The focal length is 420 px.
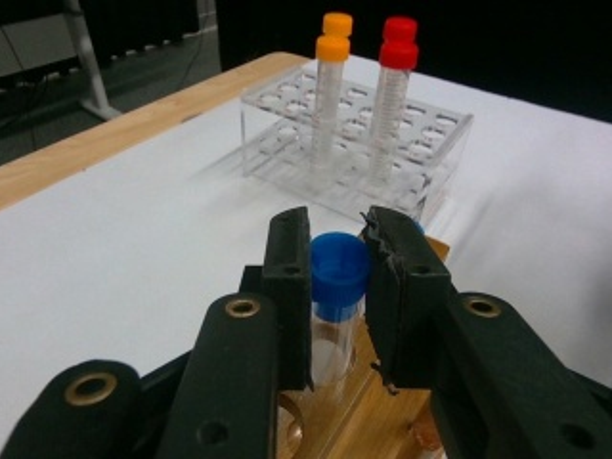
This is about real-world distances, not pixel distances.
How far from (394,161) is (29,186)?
31.9 cm

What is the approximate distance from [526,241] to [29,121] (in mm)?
1961

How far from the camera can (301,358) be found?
81 millimetres

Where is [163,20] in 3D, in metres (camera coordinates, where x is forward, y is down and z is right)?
(2.334, -1.191, -0.810)

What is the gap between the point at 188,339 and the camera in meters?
0.233

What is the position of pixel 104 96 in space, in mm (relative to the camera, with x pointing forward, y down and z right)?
(1688, -548, -832)

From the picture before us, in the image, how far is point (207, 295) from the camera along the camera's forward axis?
0.845 feet

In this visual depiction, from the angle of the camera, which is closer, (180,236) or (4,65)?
(180,236)

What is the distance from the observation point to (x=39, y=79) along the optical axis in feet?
6.381

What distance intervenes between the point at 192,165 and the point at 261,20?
122.9 cm

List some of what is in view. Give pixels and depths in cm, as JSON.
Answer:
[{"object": "blue-capped tube", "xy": [337, 280], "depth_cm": 9.0}]

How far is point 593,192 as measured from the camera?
360 millimetres

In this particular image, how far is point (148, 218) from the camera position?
309mm

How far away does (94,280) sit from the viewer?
262 millimetres

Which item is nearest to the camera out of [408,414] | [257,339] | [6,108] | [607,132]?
[257,339]

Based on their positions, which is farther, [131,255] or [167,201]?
[167,201]

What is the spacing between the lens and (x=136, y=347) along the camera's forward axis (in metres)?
0.228

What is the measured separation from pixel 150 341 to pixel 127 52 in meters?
2.436
